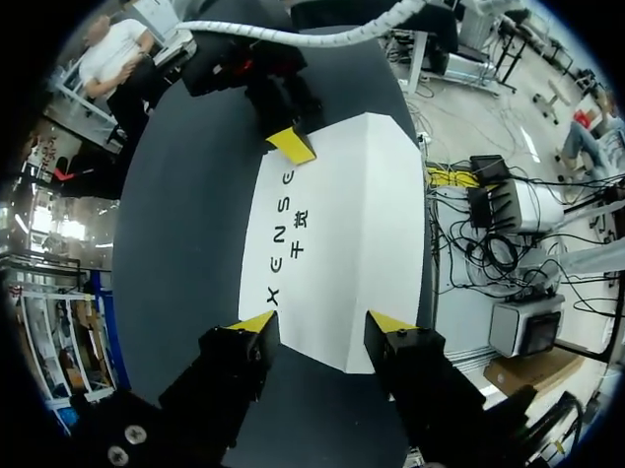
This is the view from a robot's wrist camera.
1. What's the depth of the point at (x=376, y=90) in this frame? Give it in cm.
26.5 centimeters
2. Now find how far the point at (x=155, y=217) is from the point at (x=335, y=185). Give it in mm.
379 millimeters
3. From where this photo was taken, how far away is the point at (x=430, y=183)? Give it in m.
0.911 meters
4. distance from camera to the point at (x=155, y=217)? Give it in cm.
33.0 centimeters
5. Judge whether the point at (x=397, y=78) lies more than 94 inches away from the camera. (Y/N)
N
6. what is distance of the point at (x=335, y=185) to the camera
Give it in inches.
5.9 inches
